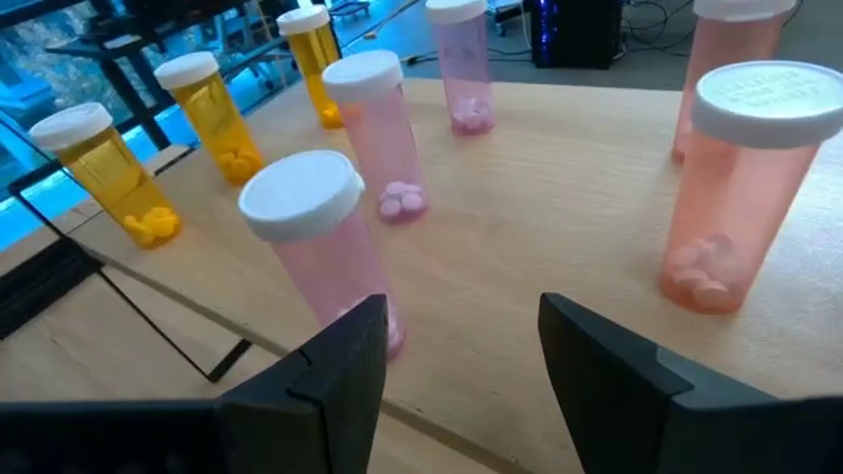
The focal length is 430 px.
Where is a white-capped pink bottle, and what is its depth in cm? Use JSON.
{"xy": [364, 77], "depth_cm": 13.5}
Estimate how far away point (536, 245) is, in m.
0.15
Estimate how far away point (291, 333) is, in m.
0.14
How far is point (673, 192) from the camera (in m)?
0.16
